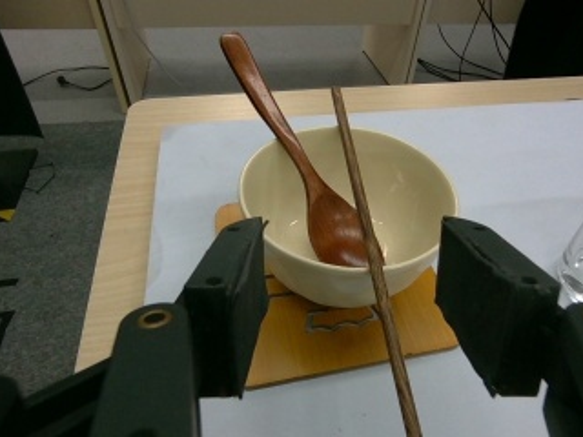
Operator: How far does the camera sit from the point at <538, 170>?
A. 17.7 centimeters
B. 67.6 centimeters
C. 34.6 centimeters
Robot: C
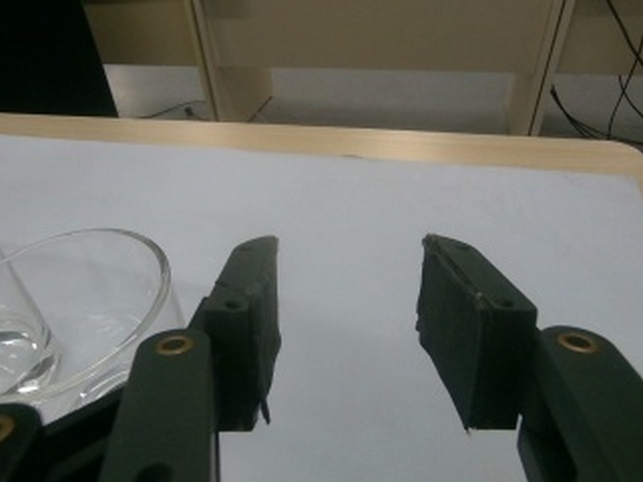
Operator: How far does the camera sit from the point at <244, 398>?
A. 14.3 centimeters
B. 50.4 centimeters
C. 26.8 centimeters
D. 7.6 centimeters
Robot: D
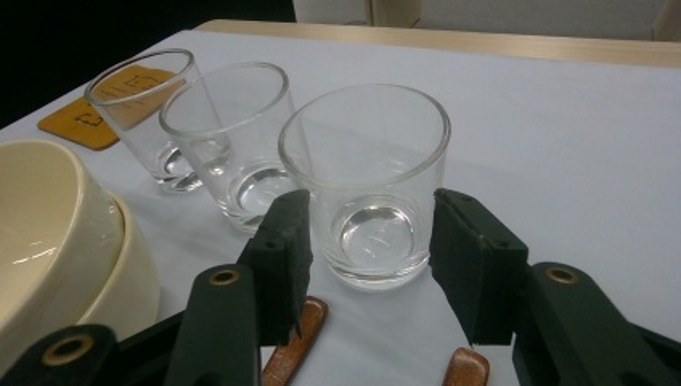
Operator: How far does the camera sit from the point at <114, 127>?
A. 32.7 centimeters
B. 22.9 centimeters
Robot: B
